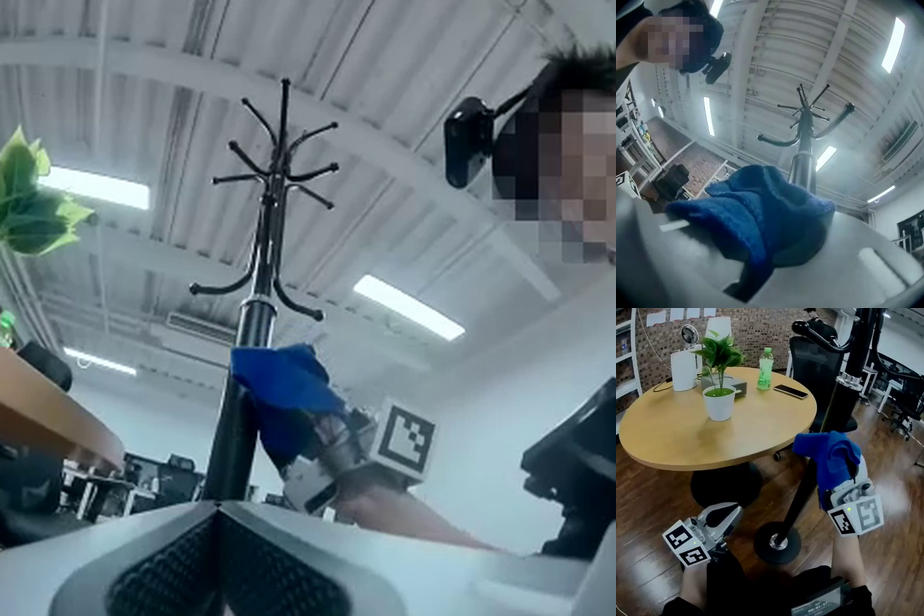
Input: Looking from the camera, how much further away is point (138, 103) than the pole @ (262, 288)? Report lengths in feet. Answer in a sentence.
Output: Relative to the camera, point (138, 103) is deeper than the pole @ (262, 288) by 4.3 feet.
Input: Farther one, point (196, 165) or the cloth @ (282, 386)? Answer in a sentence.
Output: Between point (196, 165) and the cloth @ (282, 386), the greater distance from the camera belongs to point (196, 165).
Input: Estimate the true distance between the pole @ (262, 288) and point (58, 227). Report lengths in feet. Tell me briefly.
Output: Going straight from the pole @ (262, 288) to point (58, 227) covers 1.0 feet.
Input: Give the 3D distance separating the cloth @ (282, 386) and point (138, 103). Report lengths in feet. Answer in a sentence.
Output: As the crow flies, the cloth @ (282, 386) to point (138, 103) is 8.1 feet.
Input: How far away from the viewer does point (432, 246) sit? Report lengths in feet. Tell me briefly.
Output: The camera's distance to point (432, 246) comes out to 9.1 feet.
